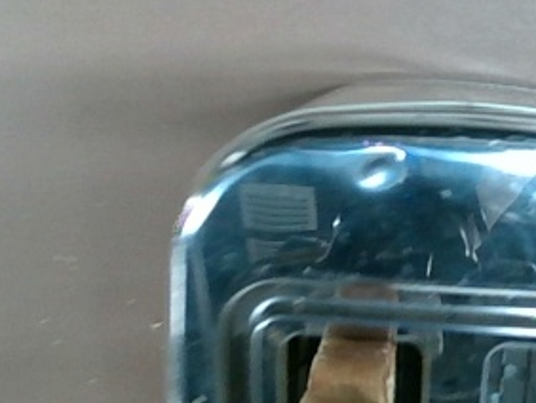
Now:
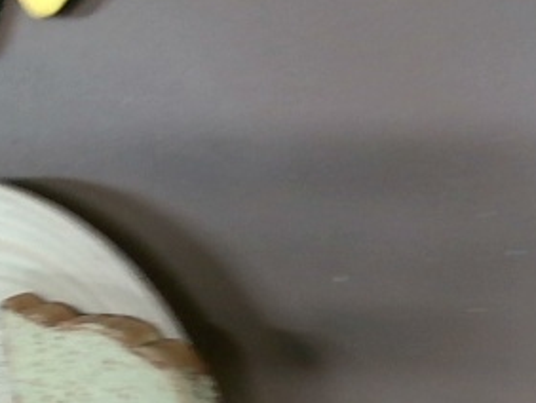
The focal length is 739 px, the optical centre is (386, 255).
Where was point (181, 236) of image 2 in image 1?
out of view
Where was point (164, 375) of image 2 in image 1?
out of view
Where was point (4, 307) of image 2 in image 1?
out of view
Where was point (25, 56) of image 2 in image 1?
out of view
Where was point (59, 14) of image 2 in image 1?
out of view
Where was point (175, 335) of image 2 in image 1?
out of view
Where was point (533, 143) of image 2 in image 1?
out of view
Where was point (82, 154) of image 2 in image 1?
out of view
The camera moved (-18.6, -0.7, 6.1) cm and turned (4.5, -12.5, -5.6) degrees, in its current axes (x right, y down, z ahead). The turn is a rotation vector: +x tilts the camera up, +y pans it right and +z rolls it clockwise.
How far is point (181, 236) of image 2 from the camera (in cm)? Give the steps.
Same point in image 1: out of view, so can't triangulate
Estimated depth ≈ 39.6 cm
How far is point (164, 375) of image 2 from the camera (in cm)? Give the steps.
Same point in image 1: out of view, so can't triangulate
Estimated depth ≈ 34.2 cm
